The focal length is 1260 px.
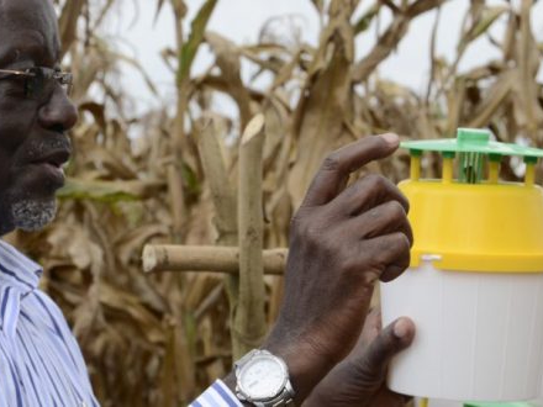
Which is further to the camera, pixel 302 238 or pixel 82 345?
pixel 82 345

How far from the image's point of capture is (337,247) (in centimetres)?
150

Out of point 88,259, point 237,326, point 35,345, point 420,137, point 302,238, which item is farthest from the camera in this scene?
point 420,137

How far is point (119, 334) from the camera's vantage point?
3.57 metres

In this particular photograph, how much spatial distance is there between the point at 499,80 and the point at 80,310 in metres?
1.39

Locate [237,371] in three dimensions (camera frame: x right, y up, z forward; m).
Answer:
(-0.04, -0.21, 1.58)

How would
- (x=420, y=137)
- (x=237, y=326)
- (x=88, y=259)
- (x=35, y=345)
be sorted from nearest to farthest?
(x=35, y=345)
(x=237, y=326)
(x=88, y=259)
(x=420, y=137)

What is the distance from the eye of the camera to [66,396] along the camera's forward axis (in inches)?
72.7

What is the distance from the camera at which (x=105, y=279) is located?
139 inches

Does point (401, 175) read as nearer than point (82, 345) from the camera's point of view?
No

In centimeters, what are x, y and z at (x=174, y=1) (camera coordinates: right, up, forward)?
(-26, 55, 343)

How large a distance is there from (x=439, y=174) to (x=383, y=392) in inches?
73.9

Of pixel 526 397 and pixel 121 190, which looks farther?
pixel 121 190

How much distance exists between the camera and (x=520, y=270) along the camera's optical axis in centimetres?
151

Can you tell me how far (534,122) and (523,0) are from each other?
1.12 ft

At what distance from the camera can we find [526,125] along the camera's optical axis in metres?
3.56

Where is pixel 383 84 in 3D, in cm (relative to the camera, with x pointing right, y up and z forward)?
(46, 49, 526)

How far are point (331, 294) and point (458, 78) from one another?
2.36 metres

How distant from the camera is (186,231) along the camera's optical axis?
3.49 metres

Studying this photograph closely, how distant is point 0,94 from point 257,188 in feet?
1.83

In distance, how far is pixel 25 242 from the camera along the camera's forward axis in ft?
11.0

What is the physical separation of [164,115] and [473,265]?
157 inches

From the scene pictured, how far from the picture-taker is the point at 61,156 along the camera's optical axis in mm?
1834
